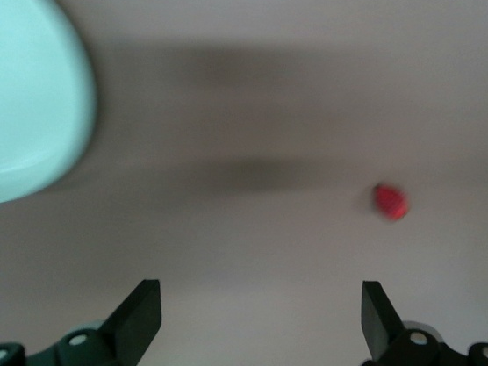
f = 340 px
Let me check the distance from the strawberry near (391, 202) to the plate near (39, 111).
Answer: 31.4 cm
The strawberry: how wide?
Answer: 4.1 cm
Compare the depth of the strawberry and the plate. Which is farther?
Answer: the strawberry
